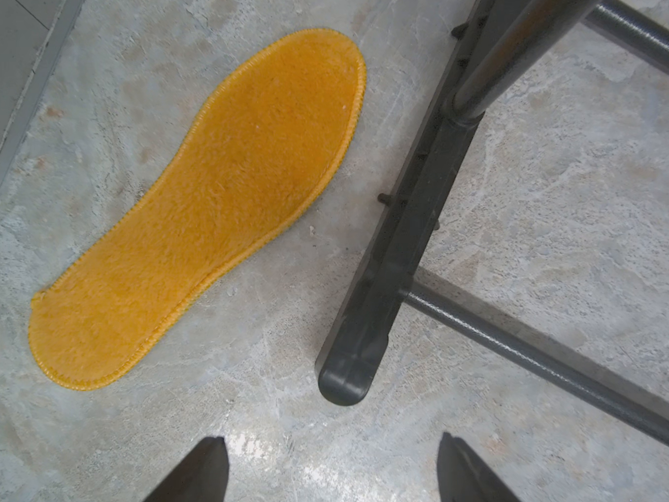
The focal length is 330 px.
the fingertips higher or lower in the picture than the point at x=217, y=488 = Higher.
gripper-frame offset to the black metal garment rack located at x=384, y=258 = Right 26 millimeters, then up 12 millimeters, then forward 91 millimeters.
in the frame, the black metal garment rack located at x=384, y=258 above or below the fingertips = Above.
